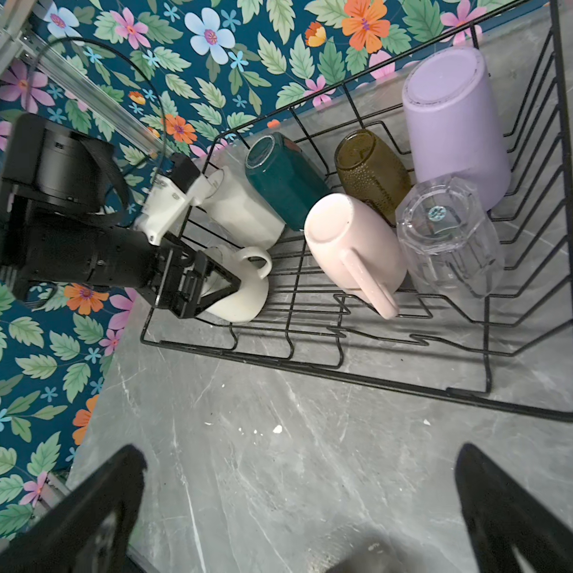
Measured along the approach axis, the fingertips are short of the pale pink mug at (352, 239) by 8.0 inches.
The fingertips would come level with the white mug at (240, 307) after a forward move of 12.0 inches.
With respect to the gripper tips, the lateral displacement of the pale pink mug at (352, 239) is 2.1 inches right.
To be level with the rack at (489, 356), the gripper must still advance 6.6 inches.
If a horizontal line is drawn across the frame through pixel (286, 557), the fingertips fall above it.
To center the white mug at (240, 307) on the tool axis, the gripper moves 2.7 inches left and 5.5 inches down.
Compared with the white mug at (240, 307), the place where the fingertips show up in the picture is lower.
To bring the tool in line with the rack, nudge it right.
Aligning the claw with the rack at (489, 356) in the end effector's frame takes 7.0 inches right and 4.2 inches down.
